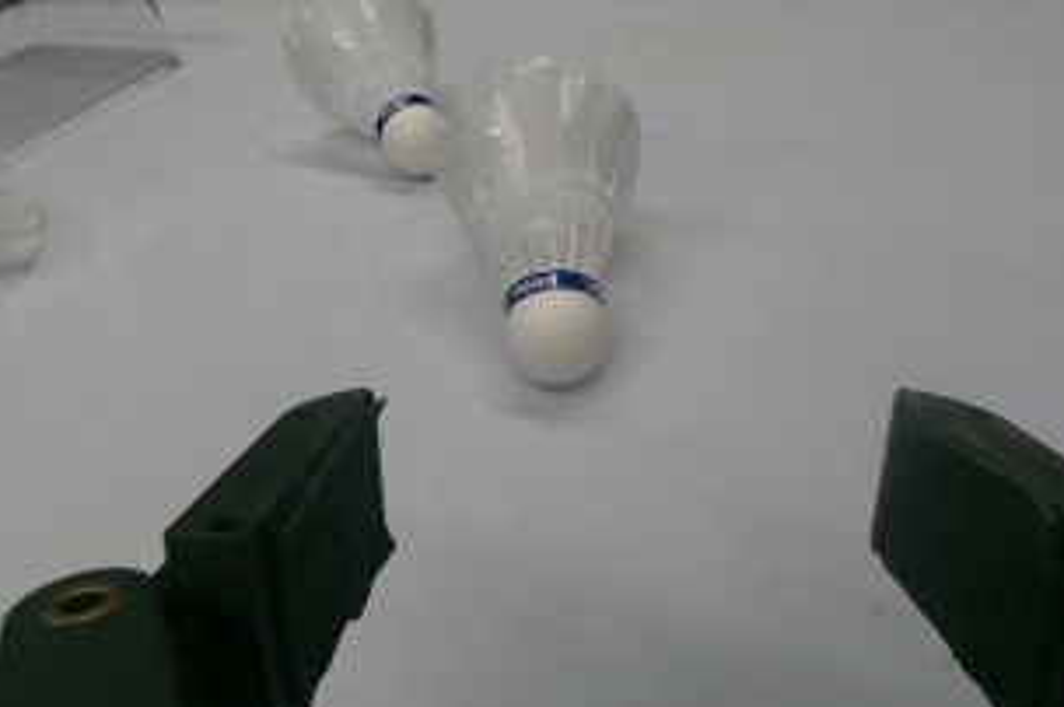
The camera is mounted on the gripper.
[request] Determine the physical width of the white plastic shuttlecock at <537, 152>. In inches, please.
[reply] 1.8 in
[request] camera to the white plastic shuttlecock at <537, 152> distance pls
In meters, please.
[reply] 0.194 m
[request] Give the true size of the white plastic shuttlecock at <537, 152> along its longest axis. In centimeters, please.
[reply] 7.2 cm
